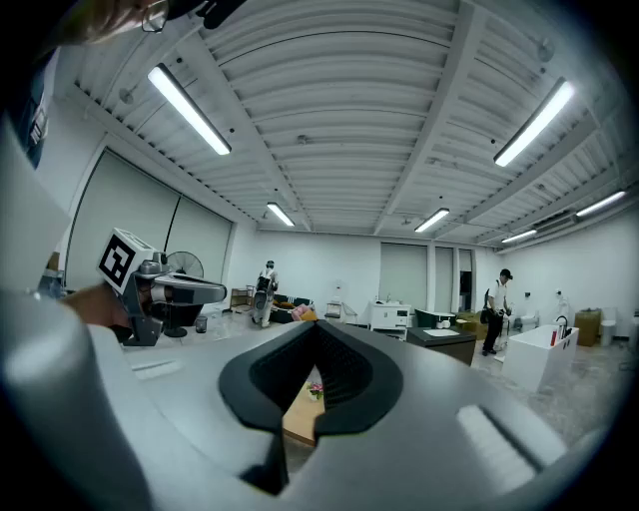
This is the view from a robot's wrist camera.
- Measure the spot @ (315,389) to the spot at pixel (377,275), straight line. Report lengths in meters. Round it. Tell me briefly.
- Roughly 3.9 m.
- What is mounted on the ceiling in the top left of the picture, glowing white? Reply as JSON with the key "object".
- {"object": "ceiling light"}
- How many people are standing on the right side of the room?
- One person
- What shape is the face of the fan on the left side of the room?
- The fan's face is round.
